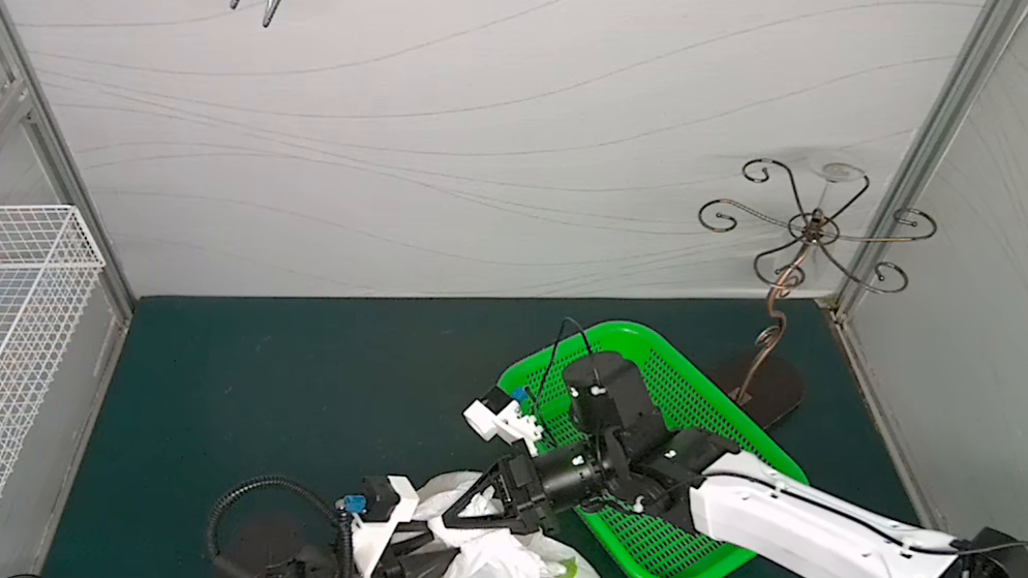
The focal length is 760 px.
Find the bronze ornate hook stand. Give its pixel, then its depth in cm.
(761, 384), 107.2 cm
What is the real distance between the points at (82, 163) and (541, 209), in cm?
66.0
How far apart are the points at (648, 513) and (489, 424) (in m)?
0.188
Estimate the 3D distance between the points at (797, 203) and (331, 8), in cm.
60.3
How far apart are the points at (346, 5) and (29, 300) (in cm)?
49.1
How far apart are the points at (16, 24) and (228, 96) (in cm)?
25.1
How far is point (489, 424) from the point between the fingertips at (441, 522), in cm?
10.7
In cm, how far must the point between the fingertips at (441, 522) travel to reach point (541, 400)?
16.0
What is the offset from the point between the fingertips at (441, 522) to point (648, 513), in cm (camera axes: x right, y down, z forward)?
17.5, -2.7, -9.9
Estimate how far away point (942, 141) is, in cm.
101.8
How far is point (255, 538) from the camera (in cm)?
60.2
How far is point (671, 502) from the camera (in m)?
0.619
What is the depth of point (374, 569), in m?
0.661
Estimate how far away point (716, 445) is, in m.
0.631
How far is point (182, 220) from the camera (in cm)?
113.6
